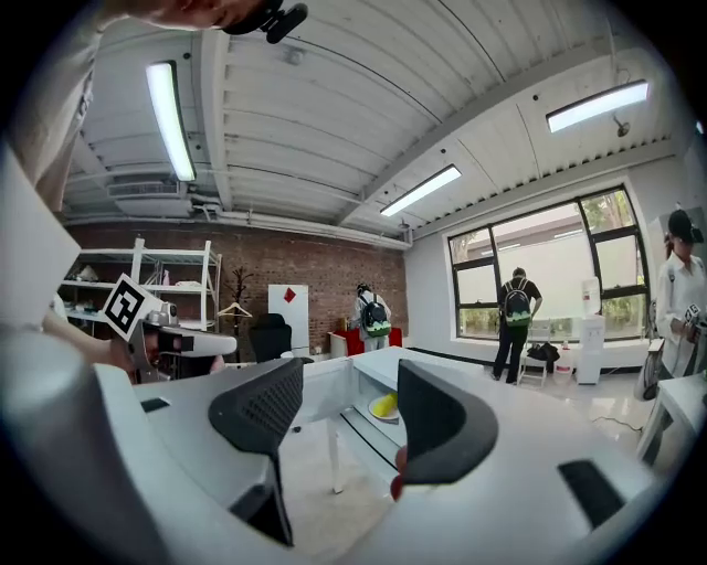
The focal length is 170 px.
Is point (x=349, y=262) nearer than 2 meters to the camera or not? (yes/no) -> no
Is point (x=481, y=339) nearer than 4.4 meters to the camera or not? (yes/no) -> yes
Is point (x=357, y=432) nearer than 1 meter to the camera or not? (yes/no) -> yes
Is point (x=314, y=298) nearer than 6 meters to the camera or not? (yes/no) -> yes
Is point (x=314, y=265) nearer than 5.5 meters to the camera or not? (yes/no) -> yes
Is point (x=414, y=219) nearer than 7.6 meters to the camera or not? (yes/no) -> yes
If you measured straight from point (x=349, y=262) to point (x=288, y=320) with a ruler, what would you get in metres? Just the number. -> 1.77
please estimate depth for point (x=288, y=320)
[metres] Just the number. -> 2.06
